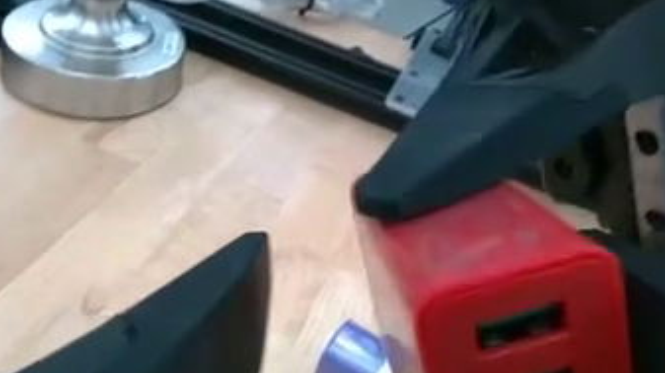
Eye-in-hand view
What lateral direction should the gripper take to retreat from the USB socket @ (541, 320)?
left

right or left: to end up in the horizontal centre of the frame, which way does the red charger block @ (498, 289) move?
left

